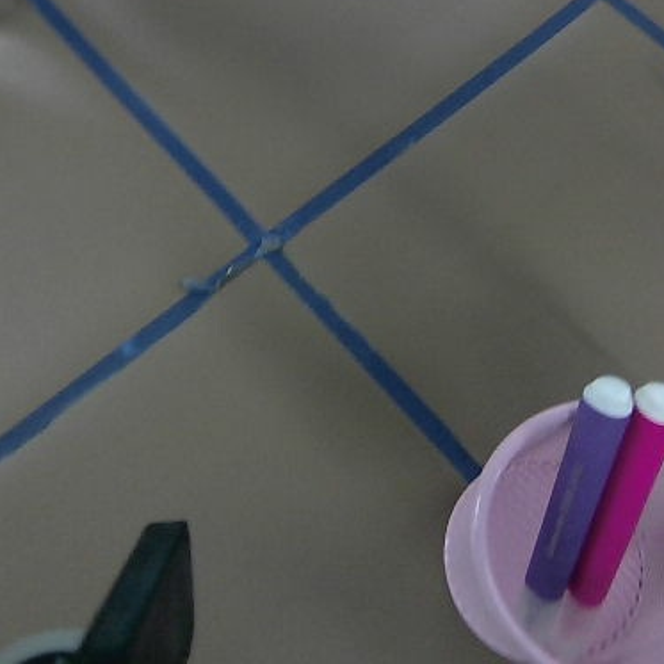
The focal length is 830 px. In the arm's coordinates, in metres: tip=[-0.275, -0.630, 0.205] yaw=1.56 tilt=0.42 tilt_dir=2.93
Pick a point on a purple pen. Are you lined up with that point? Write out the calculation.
Purple pen: at (604, 410)
Going straight down, the gripper lands at: (369, 512)
Offset right in the image: about 0.065 m
Offset up in the image: about 0.031 m
Image right, in the arm's axes = (cos(yaw), sin(yaw)) = (cos(1.56), sin(1.56)) = (0.011, 1.000)
Image up, in the arm's axes = (-sin(yaw), cos(yaw)) = (-1.000, 0.011)
Move = offset right * image right + offset up * image up = 0.065 * (0.011, 1.000) + 0.031 * (-1.000, 0.011) = (-0.030, 0.065) m
New position = tip + move = (-0.275, -0.630) + (-0.030, 0.065) = (-0.305, -0.565) m
Distance to move = sqrt((-0.030)^2 + 0.065^2) = 0.072 m
Lined up (within 0.02 m)? 0.072 >= 0.02, so no
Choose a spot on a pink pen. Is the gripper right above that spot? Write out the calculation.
Pink pen: at (659, 406)
Going straight down, the gripper lands at: (369, 512)
Offset right in the image: about 0.081 m
Offset up in the image: about 0.031 m
Image right, in the arm's axes = (cos(yaw), sin(yaw)) = (cos(1.56), sin(1.56)) = (0.011, 1.000)
Image up, in the arm's axes = (-sin(yaw), cos(yaw)) = (-1.000, 0.011)
Move = offset right * image right + offset up * image up = 0.081 * (0.011, 1.000) + 0.031 * (-1.000, 0.011) = (-0.030, 0.081) m
New position = tip + move = (-0.275, -0.630) + (-0.030, 0.081) = (-0.305, -0.549) m
Distance to move = sqrt((-0.030)^2 + 0.081^2) = 0.086 m
Lined up (within 0.02 m)? 0.086 >= 0.02, so no
